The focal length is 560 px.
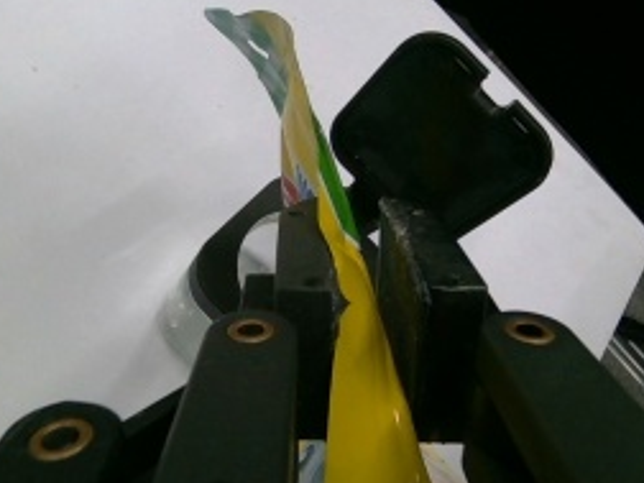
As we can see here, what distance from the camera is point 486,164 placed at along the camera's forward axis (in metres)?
0.210

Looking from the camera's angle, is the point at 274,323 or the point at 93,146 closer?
the point at 274,323

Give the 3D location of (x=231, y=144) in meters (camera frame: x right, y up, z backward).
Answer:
(-0.054, 0.058, -0.329)

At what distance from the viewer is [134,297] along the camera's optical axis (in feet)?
0.894

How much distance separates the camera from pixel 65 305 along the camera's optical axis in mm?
257

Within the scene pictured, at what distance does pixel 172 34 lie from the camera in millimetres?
337

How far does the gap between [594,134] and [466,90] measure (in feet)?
3.511

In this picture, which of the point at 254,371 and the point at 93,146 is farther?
the point at 93,146

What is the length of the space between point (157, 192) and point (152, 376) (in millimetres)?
98

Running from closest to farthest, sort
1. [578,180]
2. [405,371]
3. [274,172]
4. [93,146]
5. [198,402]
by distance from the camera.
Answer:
[198,402] → [405,371] → [93,146] → [274,172] → [578,180]

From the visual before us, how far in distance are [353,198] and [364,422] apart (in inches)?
6.82

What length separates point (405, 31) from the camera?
43.3 centimetres

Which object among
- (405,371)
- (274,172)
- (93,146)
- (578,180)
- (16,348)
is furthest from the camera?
(578,180)

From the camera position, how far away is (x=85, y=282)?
26.5cm

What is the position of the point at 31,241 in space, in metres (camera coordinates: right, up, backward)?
(-0.140, 0.000, -0.260)

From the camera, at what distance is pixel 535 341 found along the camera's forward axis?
0.244 ft

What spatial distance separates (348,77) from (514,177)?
211mm

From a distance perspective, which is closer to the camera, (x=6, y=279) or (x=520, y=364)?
(x=520, y=364)

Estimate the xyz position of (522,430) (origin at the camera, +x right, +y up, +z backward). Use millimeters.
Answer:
(22, -21, -63)

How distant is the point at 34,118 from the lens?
11.08 inches

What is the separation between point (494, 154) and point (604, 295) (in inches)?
10.62

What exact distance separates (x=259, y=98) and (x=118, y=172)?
0.104m

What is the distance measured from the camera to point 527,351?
0.072 metres
